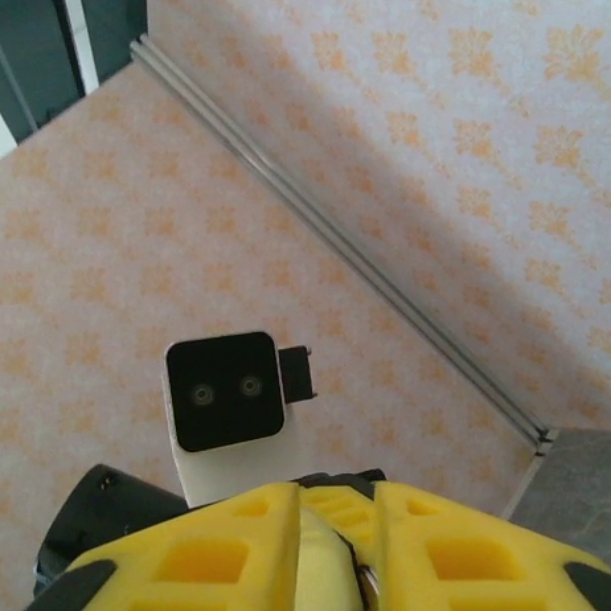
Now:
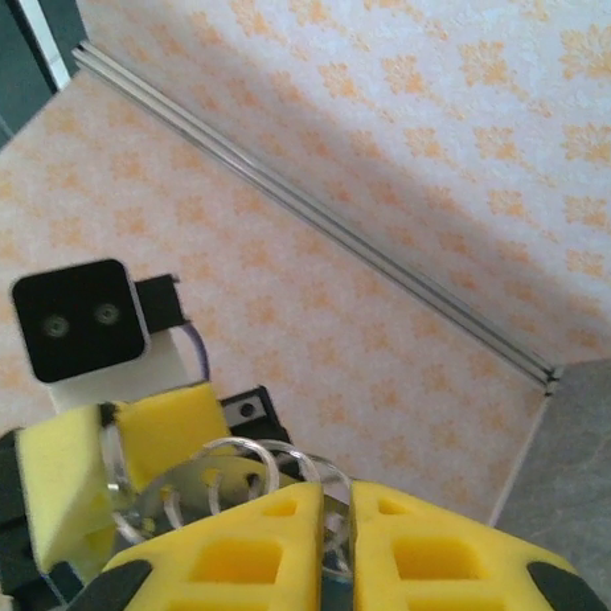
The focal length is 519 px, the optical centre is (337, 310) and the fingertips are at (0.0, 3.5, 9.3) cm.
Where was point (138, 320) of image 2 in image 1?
[280, 396]
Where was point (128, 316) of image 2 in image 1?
[270, 390]
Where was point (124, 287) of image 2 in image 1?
[276, 359]
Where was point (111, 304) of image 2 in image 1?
[254, 376]
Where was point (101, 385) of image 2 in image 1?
[237, 457]
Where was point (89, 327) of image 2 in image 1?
[233, 398]
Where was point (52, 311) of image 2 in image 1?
[200, 379]
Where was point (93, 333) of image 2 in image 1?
[236, 405]
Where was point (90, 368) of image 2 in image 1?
[232, 441]
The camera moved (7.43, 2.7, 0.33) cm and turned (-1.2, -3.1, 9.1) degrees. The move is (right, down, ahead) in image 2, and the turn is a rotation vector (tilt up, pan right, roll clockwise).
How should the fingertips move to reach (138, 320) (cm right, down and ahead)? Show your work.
In image 1: (280, 396)
Lens distortion: small
Without the rotation = (280, 396) rotated by (1.2, 3.1, -9.1) degrees = (322, 390)
Disparity in x = 322 - 138 = 184 px
Pixels from centre = 322 - 337 = -15 px
Depth = (focal length * move right - pixels from centre * move ahead) / disparity = (519 * 7.43 - (-15) * 0.33) / 184 = (3856.17 - (-4.95)) / 184 = 3861.12 / 184 = 21.0 cm
Right of the camera = (x - centre x) * depth / focal length = (138 - 337) * 21.0 / 519 = -8.1 cm
Down from the camera = (y - centre y) * depth / focal length = (320 - 310) * 21.0 / 519 = 0.4 cm
Offset = (right, down, depth) - fingertips = (-8.1, 0.4, 21.0) - (0.0, 3.5, 9.3) = (-8.1, -3.1, 11.7) cm
Between the fingers? no
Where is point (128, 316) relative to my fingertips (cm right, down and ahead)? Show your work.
In image 1: (270, 390)
Lens distortion: small
Without the rotation = (270, 390) rotated by (1.2, 3.1, -9.1) degrees = (311, 386)
Disparity in x = 311 - 128 = 183 px
Pixels from centre = 311 - 337 = -26 px
Depth = (focal length * move right - pixels from centre * move ahead) / disparity = (519 * 7.43 - (-26) * 0.33) / 183 = (3856.17 - (-8.58)) / 183 = 3864.75 / 183 = 21.1 cm
Right of the camera = (x - centre x) * depth / focal length = (128 - 337) * 21.1 / 519 = -8.5 cm
Down from the camera = (y - centre y) * depth / focal length = (316 - 310) * 21.1 / 519 = 0.2 cm
Offset = (right, down, depth) - fingertips = (-8.5, 0.2, 21.1) - (0.0, 3.5, 9.3) = (-8.5, -3.3, 11.8) cm
Between the fingers? no
